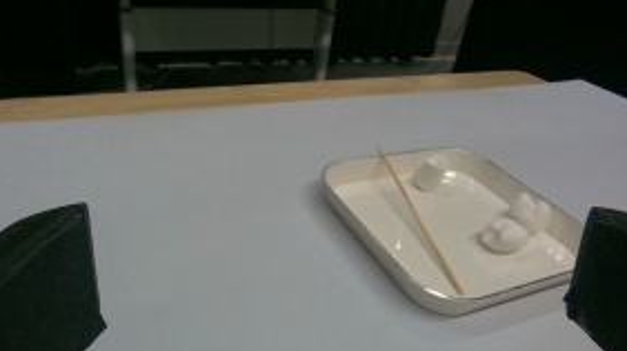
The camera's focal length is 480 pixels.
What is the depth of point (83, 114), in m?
0.458
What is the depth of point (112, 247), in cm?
28.4
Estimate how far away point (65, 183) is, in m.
0.333
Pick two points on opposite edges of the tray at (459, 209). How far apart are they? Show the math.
Physical size ≈ 15.8 cm
Opposite edges: (342, 159), (542, 289)
Size in the image = √((542 - 342)² + (289 - 159)²) = 239 px
